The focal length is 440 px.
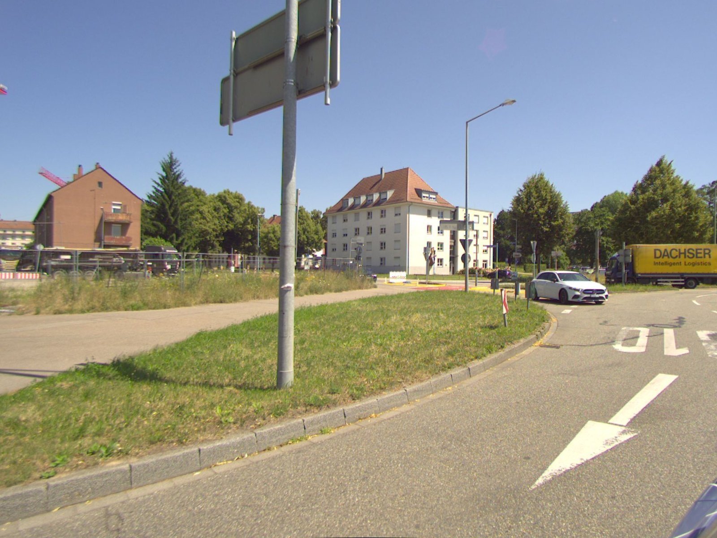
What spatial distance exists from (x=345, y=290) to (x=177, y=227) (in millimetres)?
53158

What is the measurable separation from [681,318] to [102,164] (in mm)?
66053

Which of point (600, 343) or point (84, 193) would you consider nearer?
point (600, 343)

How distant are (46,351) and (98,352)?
0.96m

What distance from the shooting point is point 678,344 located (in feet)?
27.9

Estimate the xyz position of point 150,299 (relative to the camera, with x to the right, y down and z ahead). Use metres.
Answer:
(-7.02, 0.99, 15.21)

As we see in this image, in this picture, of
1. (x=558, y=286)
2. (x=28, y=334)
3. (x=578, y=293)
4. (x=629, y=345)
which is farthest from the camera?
(x=558, y=286)

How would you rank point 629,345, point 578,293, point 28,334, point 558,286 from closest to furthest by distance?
point 629,345 → point 28,334 → point 578,293 → point 558,286

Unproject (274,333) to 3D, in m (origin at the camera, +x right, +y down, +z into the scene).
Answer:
(-1.86, 1.38, 9.90)

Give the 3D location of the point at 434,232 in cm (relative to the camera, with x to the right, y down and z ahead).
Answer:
(1268, -599, 7415)

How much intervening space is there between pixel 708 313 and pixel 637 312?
1867 mm

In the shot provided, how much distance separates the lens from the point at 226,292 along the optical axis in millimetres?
17683

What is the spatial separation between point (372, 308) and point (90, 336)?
8.21 m

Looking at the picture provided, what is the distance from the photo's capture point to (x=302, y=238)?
72.8 meters

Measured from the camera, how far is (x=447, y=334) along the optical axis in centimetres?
878

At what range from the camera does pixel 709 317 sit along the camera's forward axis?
12517 millimetres

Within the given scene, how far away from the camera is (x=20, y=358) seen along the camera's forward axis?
7672 mm

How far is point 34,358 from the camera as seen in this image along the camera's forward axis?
7720 millimetres

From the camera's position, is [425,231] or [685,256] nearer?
[685,256]

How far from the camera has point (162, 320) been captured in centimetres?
1236

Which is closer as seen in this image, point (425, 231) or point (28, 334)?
point (28, 334)

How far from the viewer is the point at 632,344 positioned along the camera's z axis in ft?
28.3

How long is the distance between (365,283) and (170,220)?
52.2 meters
